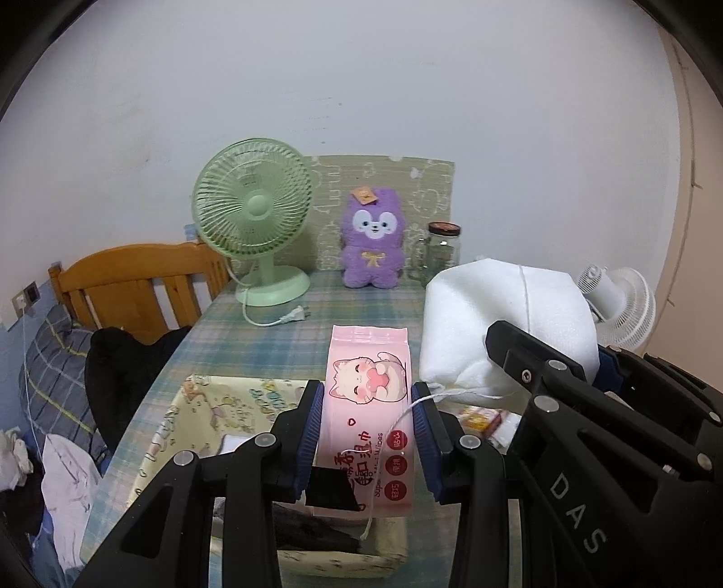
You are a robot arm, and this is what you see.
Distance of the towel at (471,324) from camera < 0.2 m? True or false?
True.
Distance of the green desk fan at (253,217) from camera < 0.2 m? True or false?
False.
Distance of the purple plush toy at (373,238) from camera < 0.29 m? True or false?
False.
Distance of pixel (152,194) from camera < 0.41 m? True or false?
False.
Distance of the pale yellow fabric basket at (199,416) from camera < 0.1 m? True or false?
False.
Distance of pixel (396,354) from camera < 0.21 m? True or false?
True.
